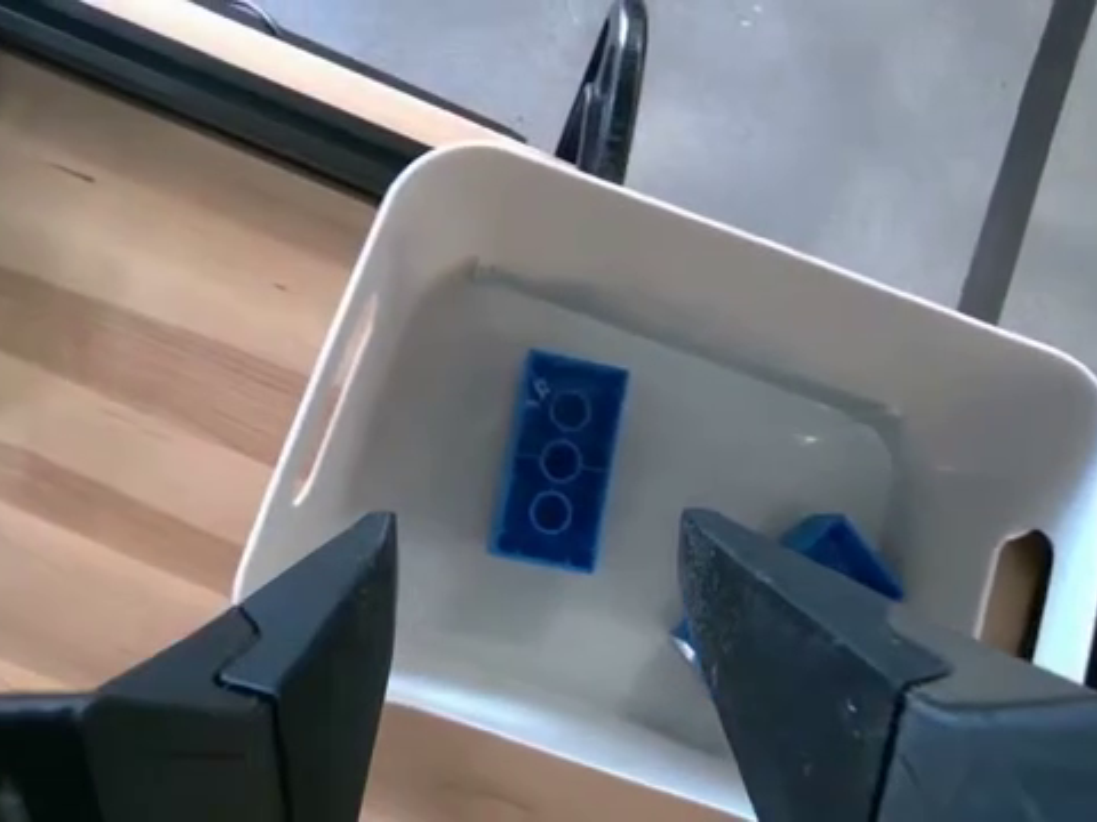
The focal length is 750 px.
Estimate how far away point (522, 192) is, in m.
0.200
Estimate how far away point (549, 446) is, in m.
0.239
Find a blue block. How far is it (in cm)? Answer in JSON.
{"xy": [572, 389], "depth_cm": 24.0}
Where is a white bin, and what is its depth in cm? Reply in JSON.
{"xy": [826, 398], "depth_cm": 25.9}
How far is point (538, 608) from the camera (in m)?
0.249
